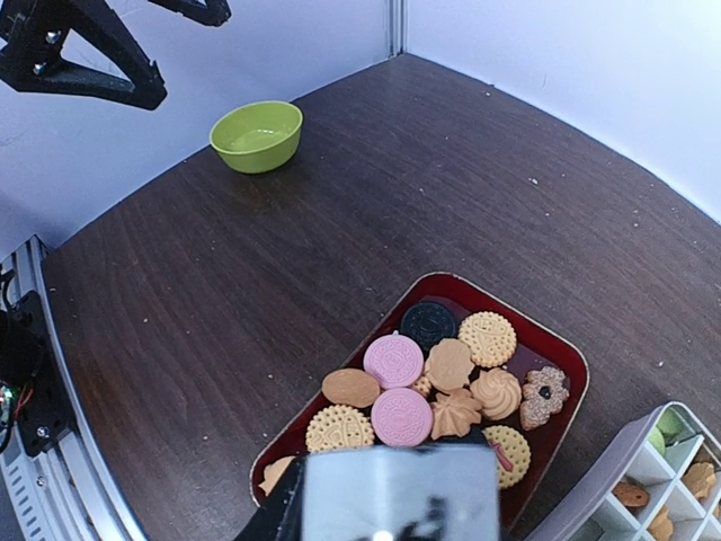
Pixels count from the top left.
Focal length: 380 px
What's the approach distance from the fingertips to the dark red tray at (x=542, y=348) in millimeters?
=> 175mm.
lateral offset of the dark red tray from the gripper fingers in millimeters?
=> Right: 143mm.
